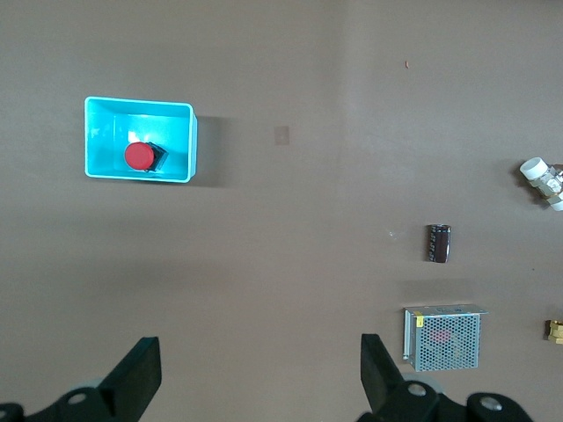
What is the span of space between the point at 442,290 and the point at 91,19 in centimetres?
71.7

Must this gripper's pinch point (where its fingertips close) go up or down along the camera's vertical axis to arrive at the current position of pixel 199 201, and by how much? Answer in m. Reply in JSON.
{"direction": "up", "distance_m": 0.083}

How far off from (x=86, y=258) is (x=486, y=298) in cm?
68.7

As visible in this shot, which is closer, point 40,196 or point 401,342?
point 40,196

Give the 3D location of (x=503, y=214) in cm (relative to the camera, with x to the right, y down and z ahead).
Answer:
(38.0, 0.0, 58.6)

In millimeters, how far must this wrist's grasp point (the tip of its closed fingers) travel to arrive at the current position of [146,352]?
54

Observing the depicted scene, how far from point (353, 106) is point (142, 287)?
45.5 cm

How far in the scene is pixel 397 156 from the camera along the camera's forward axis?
0.563 metres

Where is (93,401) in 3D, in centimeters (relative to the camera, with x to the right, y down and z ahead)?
(-5.7, 5.6, 10.2)

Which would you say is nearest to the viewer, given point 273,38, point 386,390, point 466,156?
point 386,390

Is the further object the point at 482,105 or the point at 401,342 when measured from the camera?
the point at 401,342

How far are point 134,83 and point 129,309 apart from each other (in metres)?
0.363

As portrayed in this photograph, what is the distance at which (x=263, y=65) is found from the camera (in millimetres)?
533

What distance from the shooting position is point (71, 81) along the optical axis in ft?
1.700

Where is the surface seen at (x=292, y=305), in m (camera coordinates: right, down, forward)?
(0.014, 0.155, 0.581)

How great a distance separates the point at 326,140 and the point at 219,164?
6.99 inches

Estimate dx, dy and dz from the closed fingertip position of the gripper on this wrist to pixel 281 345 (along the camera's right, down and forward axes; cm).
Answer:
(0.6, 16.3, 42.4)

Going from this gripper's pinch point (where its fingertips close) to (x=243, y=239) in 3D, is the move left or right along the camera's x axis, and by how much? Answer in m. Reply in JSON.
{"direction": "left", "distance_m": 0.057}

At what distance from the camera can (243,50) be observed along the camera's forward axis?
528 millimetres

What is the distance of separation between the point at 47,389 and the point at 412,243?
666 millimetres

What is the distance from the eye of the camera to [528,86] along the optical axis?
1.844 feet

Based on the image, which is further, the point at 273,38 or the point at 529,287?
the point at 529,287

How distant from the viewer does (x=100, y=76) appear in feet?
1.706

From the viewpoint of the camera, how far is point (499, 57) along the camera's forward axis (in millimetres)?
553

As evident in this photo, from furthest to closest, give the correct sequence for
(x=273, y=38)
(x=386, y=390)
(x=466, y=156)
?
(x=466, y=156) > (x=273, y=38) > (x=386, y=390)

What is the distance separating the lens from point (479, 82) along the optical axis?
557 millimetres

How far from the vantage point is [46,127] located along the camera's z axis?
0.523 m
